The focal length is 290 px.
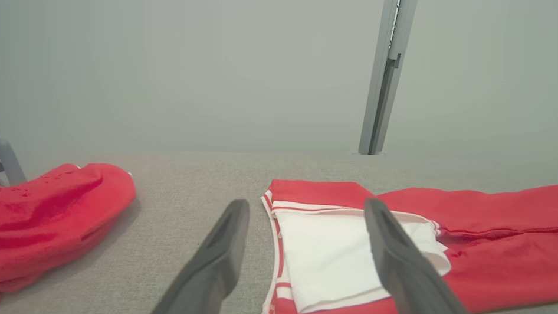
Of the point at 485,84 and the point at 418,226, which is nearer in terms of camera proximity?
the point at 418,226

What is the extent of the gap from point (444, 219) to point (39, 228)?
13.90 inches

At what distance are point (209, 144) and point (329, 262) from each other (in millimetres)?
619

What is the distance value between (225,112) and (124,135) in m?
0.265

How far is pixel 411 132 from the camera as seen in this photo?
0.755 meters

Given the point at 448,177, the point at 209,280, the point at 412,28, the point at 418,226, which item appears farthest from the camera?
the point at 412,28

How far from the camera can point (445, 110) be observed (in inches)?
28.53

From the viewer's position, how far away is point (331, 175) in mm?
386

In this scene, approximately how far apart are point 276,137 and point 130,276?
0.570 metres

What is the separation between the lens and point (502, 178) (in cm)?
39.6

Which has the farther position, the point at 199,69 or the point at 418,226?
the point at 199,69

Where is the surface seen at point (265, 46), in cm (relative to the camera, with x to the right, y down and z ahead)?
(-2.7, -24.5, 68.4)

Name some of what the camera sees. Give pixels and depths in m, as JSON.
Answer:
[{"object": "folded red garment", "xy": [537, 256], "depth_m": 0.222}]

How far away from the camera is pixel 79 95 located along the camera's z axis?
74.2 centimetres

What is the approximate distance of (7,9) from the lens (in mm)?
669

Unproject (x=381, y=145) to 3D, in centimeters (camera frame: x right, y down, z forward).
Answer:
(28.1, -3.2, 77.5)

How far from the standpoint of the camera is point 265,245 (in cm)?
25.7

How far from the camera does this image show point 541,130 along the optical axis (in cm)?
72.3
